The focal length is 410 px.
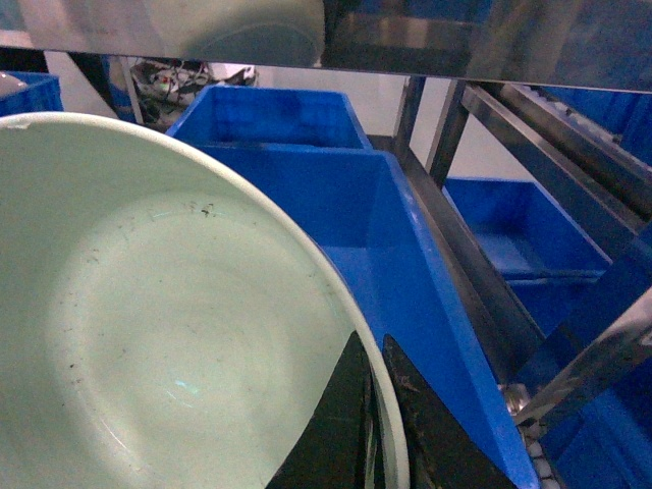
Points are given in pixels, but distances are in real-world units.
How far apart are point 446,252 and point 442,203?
12.3 centimetres

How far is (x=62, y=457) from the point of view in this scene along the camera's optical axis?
118 millimetres

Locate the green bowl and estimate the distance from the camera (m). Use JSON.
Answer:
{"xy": [173, 326], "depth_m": 0.117}

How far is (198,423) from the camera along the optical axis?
11.9cm

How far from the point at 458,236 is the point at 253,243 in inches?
26.69

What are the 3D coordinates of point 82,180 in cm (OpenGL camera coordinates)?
(-5.7, 1.6, -9.1)

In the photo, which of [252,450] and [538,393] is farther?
[538,393]

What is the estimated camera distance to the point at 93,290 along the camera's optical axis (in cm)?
11.6

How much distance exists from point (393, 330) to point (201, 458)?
1.327 ft

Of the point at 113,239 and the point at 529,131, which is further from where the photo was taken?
the point at 529,131

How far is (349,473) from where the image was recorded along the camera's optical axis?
6.1 cm

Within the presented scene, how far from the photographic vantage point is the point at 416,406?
73mm

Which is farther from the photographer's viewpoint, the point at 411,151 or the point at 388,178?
the point at 411,151

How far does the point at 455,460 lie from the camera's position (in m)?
0.064

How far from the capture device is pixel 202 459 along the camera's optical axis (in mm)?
118

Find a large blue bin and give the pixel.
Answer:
(346, 214)

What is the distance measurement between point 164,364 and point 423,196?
2.708ft

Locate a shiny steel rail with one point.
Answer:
(428, 46)

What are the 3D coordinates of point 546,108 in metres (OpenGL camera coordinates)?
(0.372, 0.254, -0.715)

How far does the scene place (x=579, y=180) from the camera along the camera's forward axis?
21.61 inches
